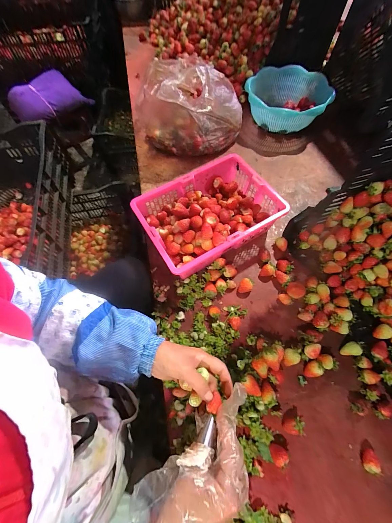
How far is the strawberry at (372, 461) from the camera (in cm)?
34.8
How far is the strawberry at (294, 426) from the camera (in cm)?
37.0
